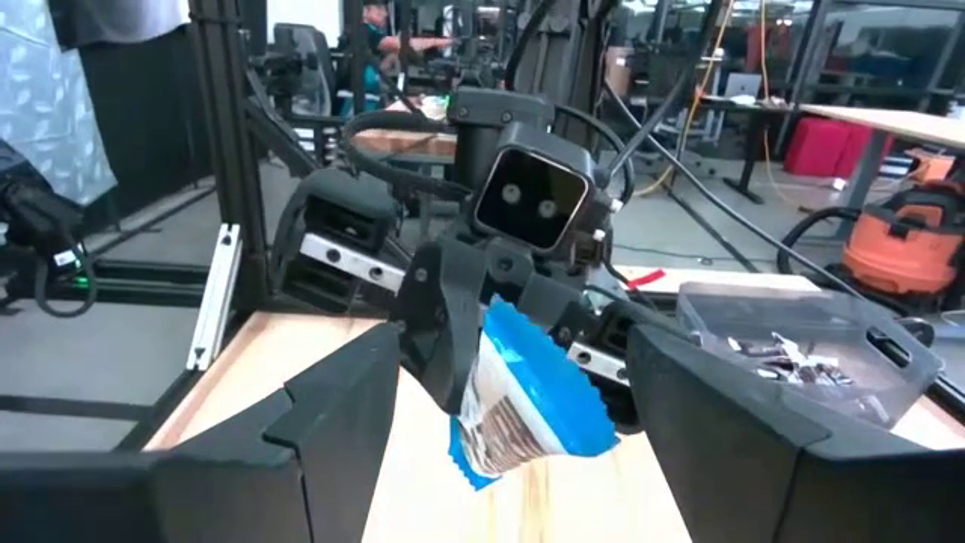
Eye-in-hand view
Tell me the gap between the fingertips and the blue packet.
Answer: 1.3 centimeters.
